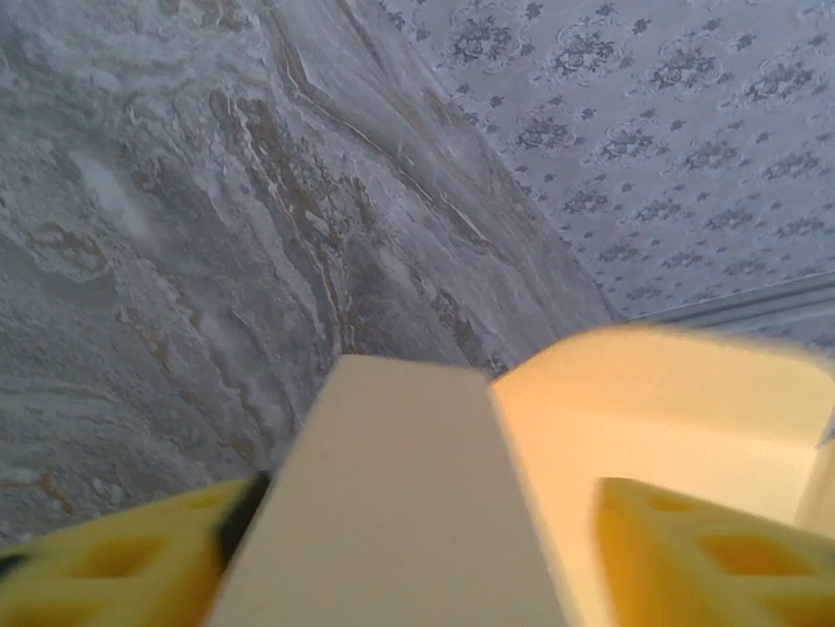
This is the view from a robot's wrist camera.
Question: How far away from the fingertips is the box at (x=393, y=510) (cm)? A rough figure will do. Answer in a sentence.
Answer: That's about 2 cm.

